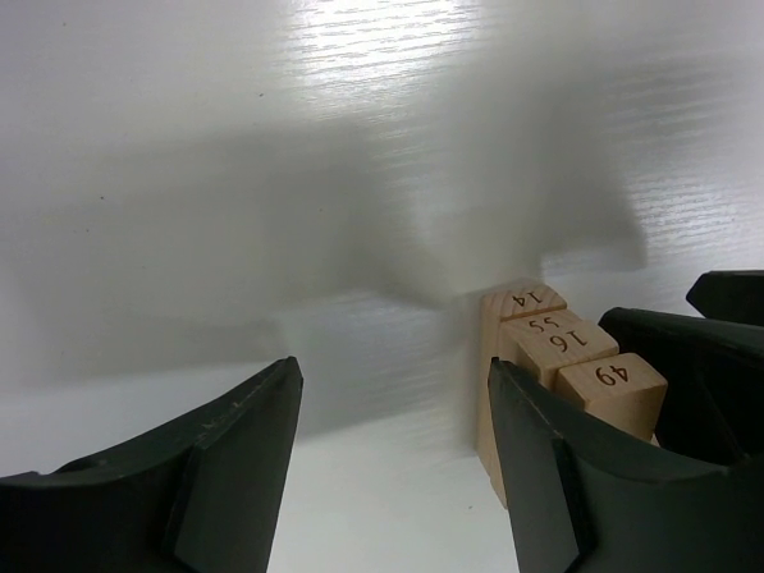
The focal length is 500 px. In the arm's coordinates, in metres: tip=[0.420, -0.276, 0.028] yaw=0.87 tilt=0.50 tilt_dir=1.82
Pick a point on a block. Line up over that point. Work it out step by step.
Block: at (618, 389)
Where the gripper would land: (377, 342)
Gap right in the image ≈ 0.048 m
Gap up in the image ≈ 0.009 m (as if seen from straight overhead; perspective puts the point's pixel below the landing spot)
Image right, in the arm's axes = (cos(yaw), sin(yaw)) = (cos(0.87), sin(0.87)) = (0.645, 0.764)
Image up, in the arm's axes = (-sin(yaw), cos(yaw)) = (-0.764, 0.645)
Move = gap right · image right + gap up · image up = 0.048 · (0.645, 0.764) + 0.009 · (-0.764, 0.645) = (0.024, 0.042) m
Target = tip + move = (0.420, -0.276) + (0.024, 0.042) = (0.444, -0.234) m
Distance to move = √(0.024² + 0.042²) = 0.048 m
Lined up to begin with (within 0.02 m)? 0.048 ≥ 0.02, so no
